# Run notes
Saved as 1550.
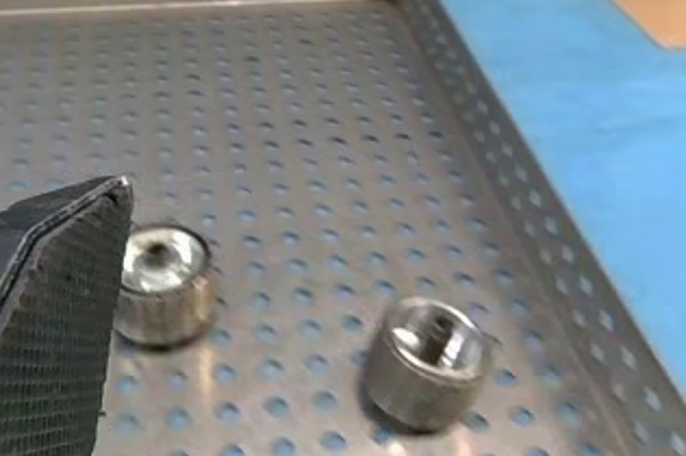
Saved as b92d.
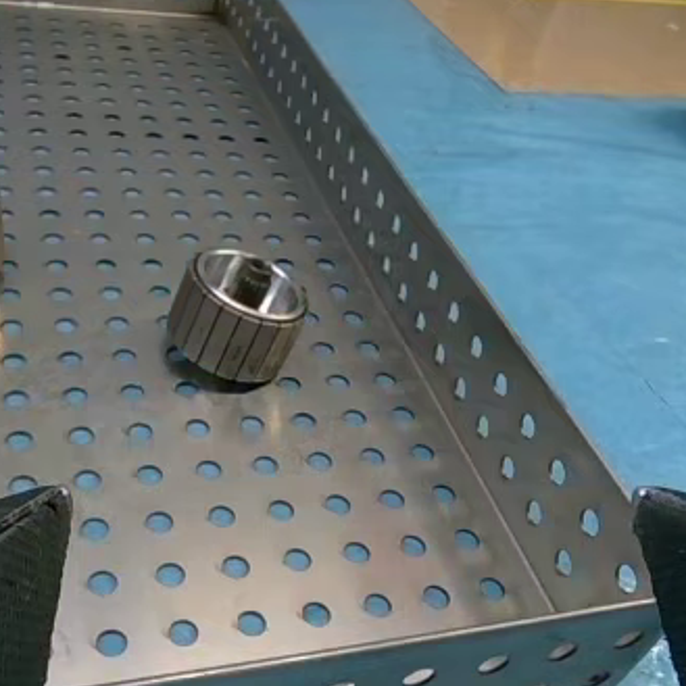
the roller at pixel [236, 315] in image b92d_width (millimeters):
35
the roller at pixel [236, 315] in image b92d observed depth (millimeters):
213
